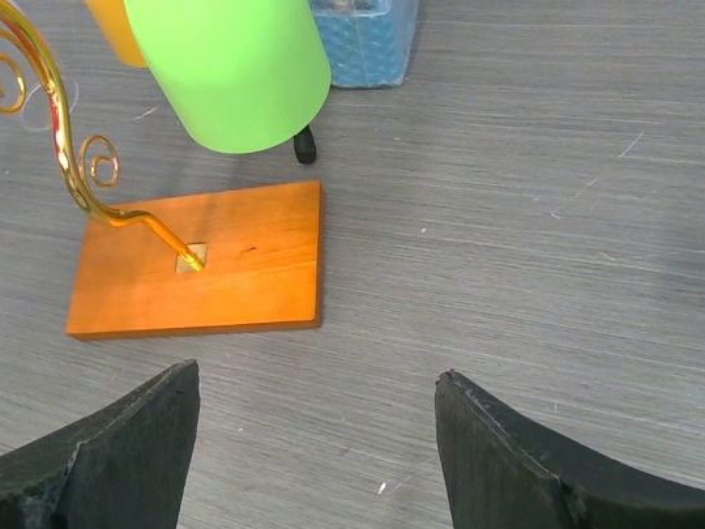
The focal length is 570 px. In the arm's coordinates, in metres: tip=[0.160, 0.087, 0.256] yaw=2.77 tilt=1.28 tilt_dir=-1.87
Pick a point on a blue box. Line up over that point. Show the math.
Blue box: pixel (367, 26)
Where the gripper would land: (414, 480)
Error right in the picture ≈ -0.009 m
Error up in the picture ≈ 0.342 m
Picture right, in the arm's axes = (cos(yaw), sin(yaw)) = (cos(2.77), sin(2.77)) = (-0.932, 0.363)
Picture up, in the arm's axes = (-sin(yaw), cos(yaw)) = (-0.363, -0.932)
Move = error right × picture right + error up × picture up = -0.009 × (-0.932, 0.363) + 0.342 × (-0.363, -0.932) = (-0.116, -0.322) m
New position = tip + move = (0.160, 0.087) + (-0.116, -0.322) = (0.044, -0.235) m
Length of the move = √((-0.116)² + (-0.322)²) = 0.342 m
Lined up before the move (within 0.02 m)? 0.342 ≥ 0.02, so no
